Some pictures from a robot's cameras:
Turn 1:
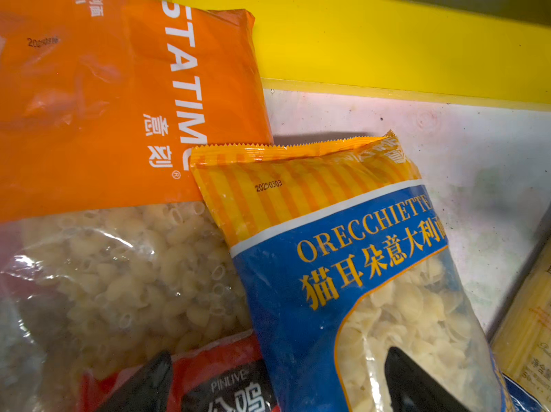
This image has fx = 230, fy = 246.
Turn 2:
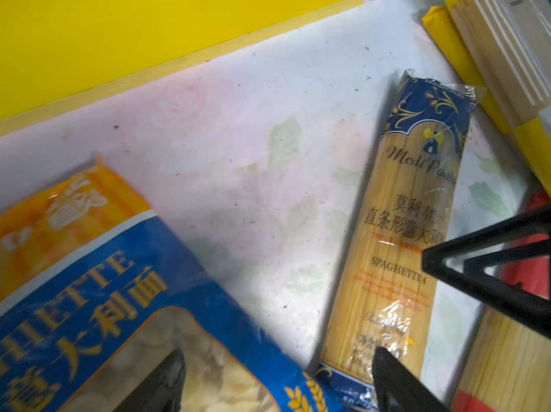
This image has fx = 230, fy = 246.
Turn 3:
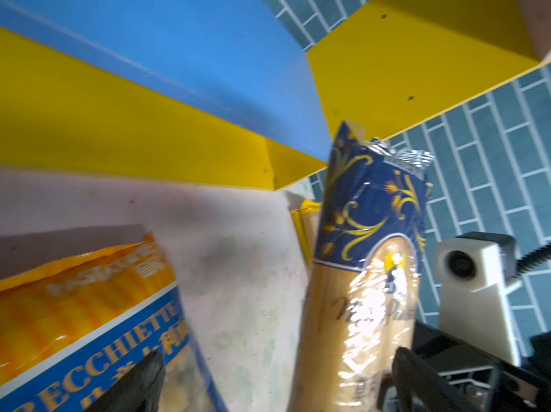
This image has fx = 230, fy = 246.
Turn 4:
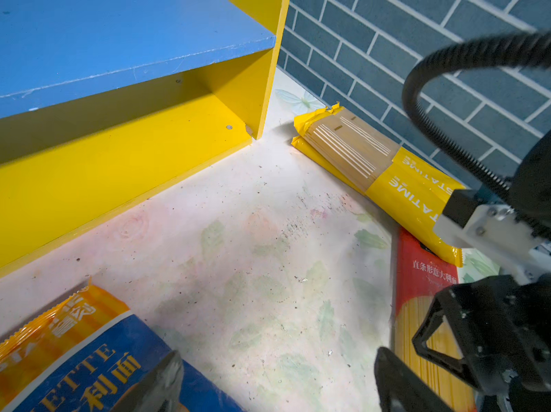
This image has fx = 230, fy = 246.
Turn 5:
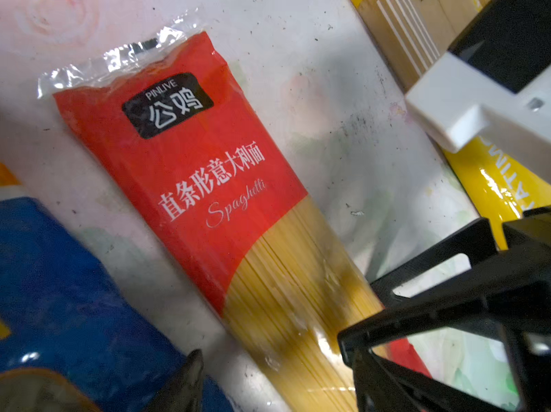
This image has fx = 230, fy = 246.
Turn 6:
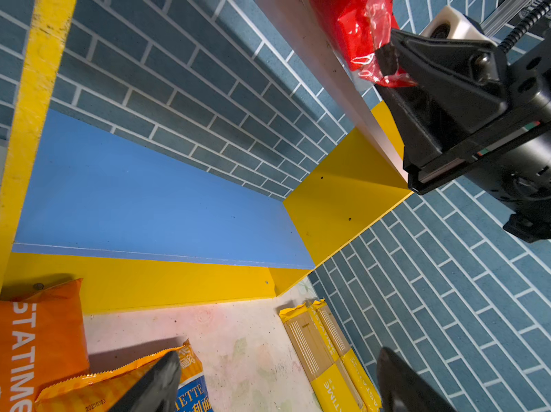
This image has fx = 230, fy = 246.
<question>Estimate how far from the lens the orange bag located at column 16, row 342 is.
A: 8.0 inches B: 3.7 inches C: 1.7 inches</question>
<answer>A</answer>
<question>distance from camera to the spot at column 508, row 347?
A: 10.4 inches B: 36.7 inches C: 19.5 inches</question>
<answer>C</answer>
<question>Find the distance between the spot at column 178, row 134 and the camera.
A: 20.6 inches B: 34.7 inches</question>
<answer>A</answer>
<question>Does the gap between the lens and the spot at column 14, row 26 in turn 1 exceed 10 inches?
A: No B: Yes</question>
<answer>A</answer>
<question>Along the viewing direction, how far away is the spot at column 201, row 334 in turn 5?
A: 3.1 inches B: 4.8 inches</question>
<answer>B</answer>
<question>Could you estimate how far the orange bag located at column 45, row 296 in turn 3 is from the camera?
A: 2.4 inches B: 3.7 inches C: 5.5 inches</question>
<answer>C</answer>
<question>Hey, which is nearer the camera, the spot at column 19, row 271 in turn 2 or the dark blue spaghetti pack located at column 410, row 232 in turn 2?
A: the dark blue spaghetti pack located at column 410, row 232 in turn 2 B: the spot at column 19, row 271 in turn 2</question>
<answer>B</answer>
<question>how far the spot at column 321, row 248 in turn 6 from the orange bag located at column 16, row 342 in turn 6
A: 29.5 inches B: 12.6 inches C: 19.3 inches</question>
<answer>C</answer>
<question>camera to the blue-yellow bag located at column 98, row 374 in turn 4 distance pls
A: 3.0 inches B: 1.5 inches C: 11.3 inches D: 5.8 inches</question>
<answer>D</answer>
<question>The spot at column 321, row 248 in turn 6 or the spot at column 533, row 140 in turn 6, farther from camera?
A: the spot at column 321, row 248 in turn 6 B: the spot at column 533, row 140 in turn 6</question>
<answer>A</answer>
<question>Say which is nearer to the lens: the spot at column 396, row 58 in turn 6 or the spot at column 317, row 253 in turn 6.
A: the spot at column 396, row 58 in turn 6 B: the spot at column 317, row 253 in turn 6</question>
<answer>A</answer>
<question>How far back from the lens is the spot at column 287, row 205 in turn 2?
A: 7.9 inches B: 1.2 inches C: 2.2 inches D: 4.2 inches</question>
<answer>A</answer>
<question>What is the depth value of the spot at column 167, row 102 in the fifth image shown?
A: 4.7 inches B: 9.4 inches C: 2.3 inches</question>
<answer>A</answer>
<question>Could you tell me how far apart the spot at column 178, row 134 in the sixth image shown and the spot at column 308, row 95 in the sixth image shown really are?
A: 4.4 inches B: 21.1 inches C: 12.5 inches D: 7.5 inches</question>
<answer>C</answer>
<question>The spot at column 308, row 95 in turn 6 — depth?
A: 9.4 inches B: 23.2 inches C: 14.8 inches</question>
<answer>B</answer>
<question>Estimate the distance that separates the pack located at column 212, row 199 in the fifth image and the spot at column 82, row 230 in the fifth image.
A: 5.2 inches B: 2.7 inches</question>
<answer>B</answer>
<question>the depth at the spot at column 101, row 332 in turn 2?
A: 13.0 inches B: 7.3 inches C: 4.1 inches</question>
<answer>C</answer>
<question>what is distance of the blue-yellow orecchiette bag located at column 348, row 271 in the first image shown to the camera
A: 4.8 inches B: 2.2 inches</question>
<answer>A</answer>
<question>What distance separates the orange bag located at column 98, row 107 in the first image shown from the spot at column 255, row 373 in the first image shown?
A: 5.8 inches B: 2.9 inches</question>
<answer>A</answer>
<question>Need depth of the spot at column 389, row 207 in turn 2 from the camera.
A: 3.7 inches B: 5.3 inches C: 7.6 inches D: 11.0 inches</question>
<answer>C</answer>
